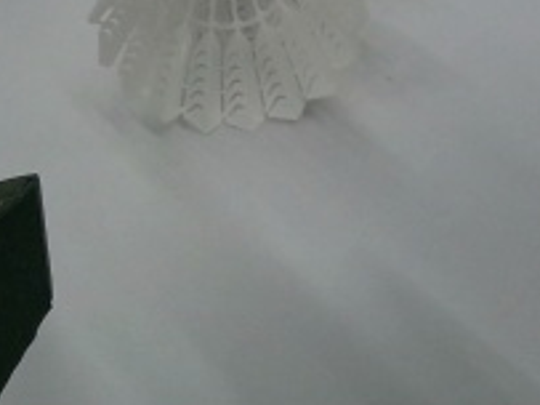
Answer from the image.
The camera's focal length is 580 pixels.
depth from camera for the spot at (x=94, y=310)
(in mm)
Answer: around 136 mm
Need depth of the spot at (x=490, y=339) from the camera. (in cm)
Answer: around 13.1 cm
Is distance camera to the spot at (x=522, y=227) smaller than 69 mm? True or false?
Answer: false
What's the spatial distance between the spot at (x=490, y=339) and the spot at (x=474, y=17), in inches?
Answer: around 4.0 in
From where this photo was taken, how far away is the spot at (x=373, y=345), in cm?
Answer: around 13.1 cm
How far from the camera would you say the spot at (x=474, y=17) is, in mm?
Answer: around 180 mm
